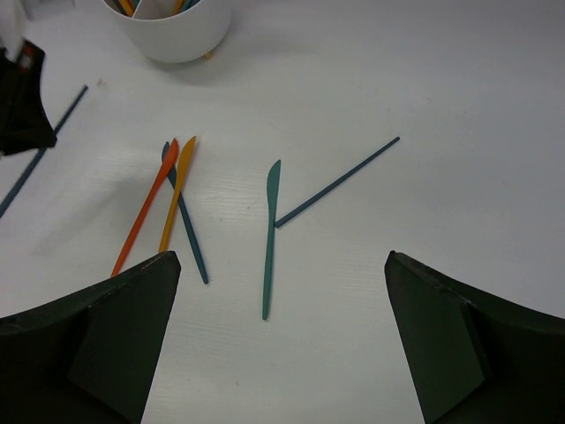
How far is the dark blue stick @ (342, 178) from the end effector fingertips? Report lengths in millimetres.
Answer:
About 285 mm straight-line.
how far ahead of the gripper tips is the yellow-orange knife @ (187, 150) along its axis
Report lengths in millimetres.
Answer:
258 mm or so.
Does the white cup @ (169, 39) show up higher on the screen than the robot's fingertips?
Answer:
Yes.
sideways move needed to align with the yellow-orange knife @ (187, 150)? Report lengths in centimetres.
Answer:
I'd say 11.6 cm left.
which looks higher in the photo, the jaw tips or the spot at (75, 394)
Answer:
The jaw tips are higher in the photo.
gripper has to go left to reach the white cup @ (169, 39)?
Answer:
yes
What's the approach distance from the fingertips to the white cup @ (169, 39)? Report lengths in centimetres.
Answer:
Roughly 33.5 cm ahead of the tips.
